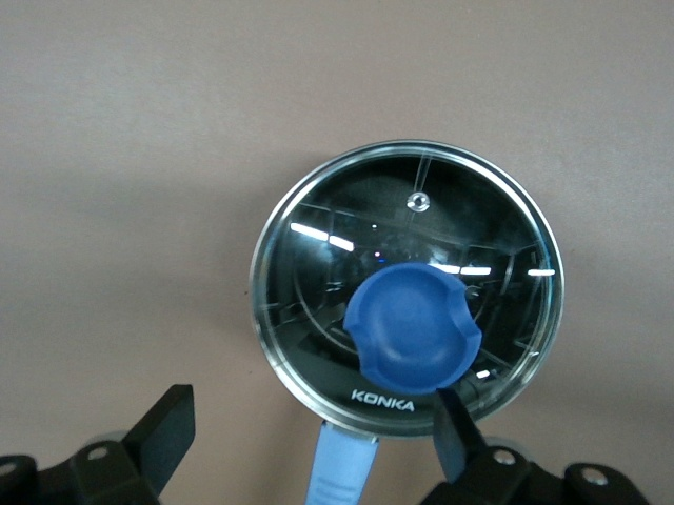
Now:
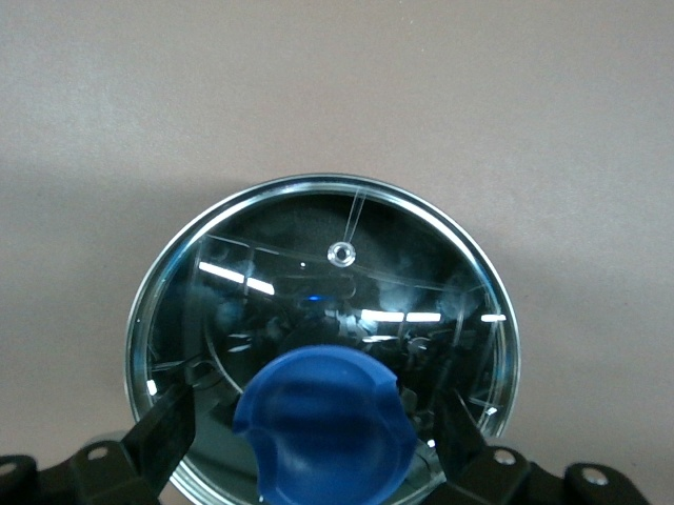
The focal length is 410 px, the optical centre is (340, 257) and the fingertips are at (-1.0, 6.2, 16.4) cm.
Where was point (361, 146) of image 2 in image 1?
[425, 121]
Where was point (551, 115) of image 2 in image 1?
[597, 86]
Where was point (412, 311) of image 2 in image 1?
[466, 265]
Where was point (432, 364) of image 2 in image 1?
[483, 309]
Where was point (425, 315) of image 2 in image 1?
[477, 269]
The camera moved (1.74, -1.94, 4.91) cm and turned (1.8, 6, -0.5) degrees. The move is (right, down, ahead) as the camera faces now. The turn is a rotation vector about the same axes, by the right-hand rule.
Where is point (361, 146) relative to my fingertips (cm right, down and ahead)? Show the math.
Same point in image 1: (425, 121)
Lens distortion: small
With the camera's turn undone = (425, 121) rotated by (-1.8, -6, 0.5) degrees = (381, 138)
Disparity in x = 381 - 361 = 20 px
Pixels from centre = 381 - 340 = 41 px
Depth = (focal length * move right - pixels from centre * move ahead) / disparity = (410 * 1.74 - 41 * 4.91) / 20 = (713.4 - 201.31) / 20 = 512.09 / 20 = 25.6 cm
Right of the camera = (x - centre x) * depth / focal length = (361 - 340) * 25.6 / 410 = 1.3 cm
Down from the camera = (y - centre y) * depth / focal length = (146 - 257) * 25.6 / 410 = -6.9 cm
From the fingertips = (right, down, depth) - fingertips = (1.3, -6.9, 25.6) - (-1.0, 6.2, 16.4) = (2.3, -13.1, 9.2) cm
Between the fingers? no
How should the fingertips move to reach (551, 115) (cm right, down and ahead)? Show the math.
Same point in image 1: (597, 86)
Lens distortion: small, but the shift is too small to rely on once the turn is undone
Depth ~ 25.1 cm
Right of the camera ~ 13.1 cm
Down from the camera ~ -8.8 cm
From the fingertips = (right, down, depth) - fingertips = (13.1, -8.8, 25.1) - (-1.0, 6.2, 16.4) = (14.1, -15.0, 8.7) cm
Between the fingers? no
